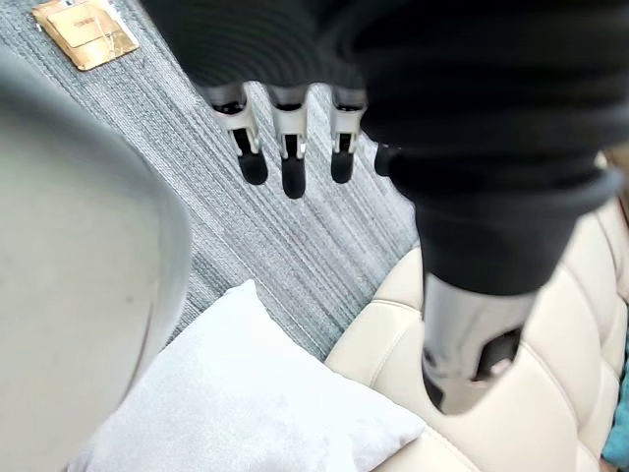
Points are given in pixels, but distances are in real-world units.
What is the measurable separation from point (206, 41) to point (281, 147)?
0.320 ft

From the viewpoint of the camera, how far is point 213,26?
65 millimetres

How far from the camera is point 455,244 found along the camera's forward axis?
0.209ft

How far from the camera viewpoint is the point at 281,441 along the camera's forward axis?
1.150 ft

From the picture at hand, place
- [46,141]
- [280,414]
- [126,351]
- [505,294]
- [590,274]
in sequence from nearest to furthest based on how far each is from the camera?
[505,294] → [46,141] → [126,351] → [280,414] → [590,274]

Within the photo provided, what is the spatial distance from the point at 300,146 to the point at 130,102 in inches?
20.96

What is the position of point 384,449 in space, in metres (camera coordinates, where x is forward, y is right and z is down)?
(0.365, 0.075, 0.255)

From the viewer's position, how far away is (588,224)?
24.87 inches

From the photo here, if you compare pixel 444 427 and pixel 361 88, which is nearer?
pixel 361 88

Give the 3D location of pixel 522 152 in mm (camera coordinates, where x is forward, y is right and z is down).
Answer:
(51, 34, -15)

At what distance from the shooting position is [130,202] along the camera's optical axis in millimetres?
169

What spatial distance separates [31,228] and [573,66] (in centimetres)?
18.1

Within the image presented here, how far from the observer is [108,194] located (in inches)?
6.16

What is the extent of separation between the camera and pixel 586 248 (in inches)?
24.12

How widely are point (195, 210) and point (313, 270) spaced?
0.952 ft

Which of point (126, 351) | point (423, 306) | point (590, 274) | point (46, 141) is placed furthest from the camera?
point (590, 274)

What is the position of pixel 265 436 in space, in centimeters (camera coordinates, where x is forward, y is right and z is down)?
(35.4, -6.8, 23.1)

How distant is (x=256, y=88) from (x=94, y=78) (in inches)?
11.68

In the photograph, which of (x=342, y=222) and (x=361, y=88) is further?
(x=342, y=222)

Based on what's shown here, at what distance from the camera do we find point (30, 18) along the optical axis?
0.46 meters

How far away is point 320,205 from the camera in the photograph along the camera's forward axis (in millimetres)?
736

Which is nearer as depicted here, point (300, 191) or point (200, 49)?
point (200, 49)

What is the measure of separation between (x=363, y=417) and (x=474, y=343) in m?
0.36
